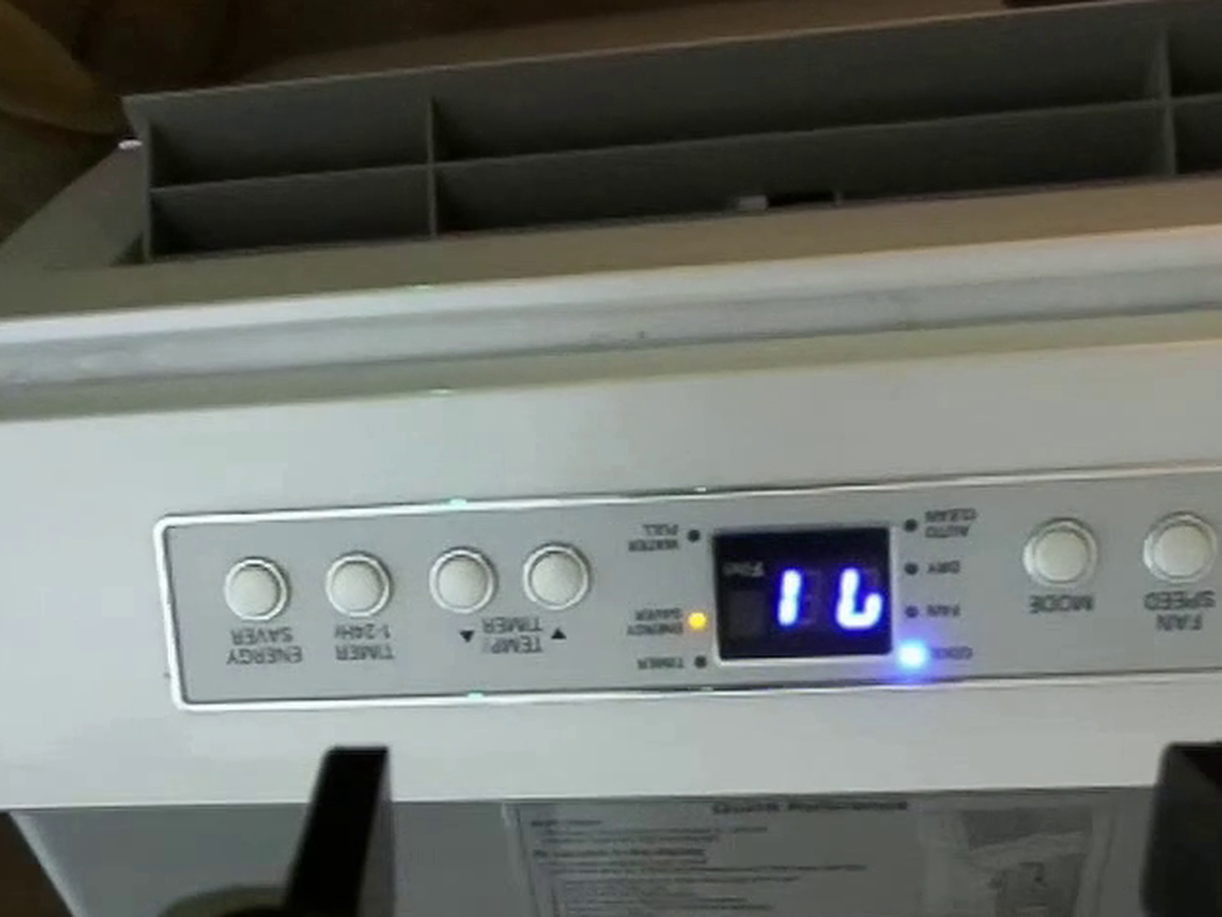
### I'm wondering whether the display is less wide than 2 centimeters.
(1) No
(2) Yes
(1) No

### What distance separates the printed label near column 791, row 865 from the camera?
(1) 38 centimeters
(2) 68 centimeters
(1) 38 centimeters

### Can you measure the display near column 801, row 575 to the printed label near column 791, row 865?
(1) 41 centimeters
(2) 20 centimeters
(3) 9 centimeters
(3) 9 centimeters

